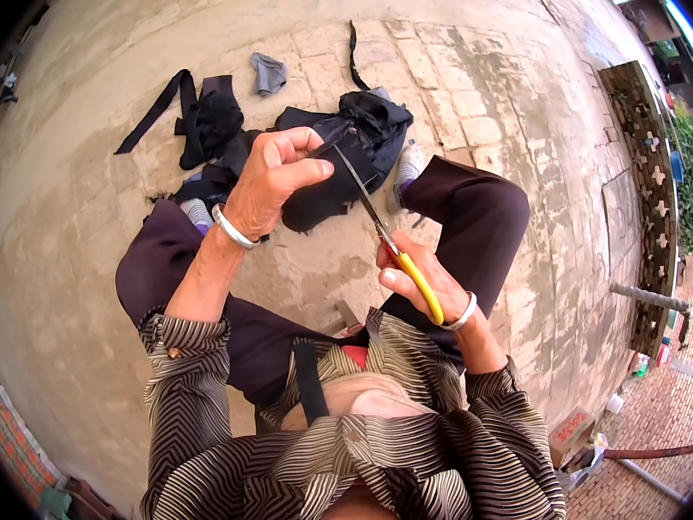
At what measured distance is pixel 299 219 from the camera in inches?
29.57

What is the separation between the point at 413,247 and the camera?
0.949ft

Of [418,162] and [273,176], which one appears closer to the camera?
[273,176]

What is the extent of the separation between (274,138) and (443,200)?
352mm

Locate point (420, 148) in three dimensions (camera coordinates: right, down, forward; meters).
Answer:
(0.237, -0.363, 0.790)

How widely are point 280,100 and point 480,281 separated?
738mm

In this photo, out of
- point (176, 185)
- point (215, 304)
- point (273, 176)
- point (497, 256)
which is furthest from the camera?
point (176, 185)

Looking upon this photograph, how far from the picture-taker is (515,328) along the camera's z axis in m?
0.990

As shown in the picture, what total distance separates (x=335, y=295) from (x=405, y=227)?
304 mm

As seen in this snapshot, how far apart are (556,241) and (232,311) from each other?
1355 millimetres

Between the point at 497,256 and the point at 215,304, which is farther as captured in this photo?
the point at 497,256

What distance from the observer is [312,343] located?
402mm

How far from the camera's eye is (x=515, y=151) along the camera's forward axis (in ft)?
2.877

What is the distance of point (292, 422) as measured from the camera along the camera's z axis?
13.44 inches

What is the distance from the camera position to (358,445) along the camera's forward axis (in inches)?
7.88

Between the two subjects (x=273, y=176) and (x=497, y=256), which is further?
(x=497, y=256)

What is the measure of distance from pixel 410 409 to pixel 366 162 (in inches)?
12.36

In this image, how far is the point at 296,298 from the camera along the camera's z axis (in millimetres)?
785

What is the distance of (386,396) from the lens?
32.0 centimetres

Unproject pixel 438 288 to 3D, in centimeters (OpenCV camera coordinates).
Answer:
(9.7, 3.0, 27.1)

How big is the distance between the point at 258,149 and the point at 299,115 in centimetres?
56.5

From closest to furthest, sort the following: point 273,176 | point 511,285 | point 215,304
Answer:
point 273,176
point 215,304
point 511,285

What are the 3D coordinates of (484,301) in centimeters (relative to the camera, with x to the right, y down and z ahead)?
(23.8, 7.2, 41.2)
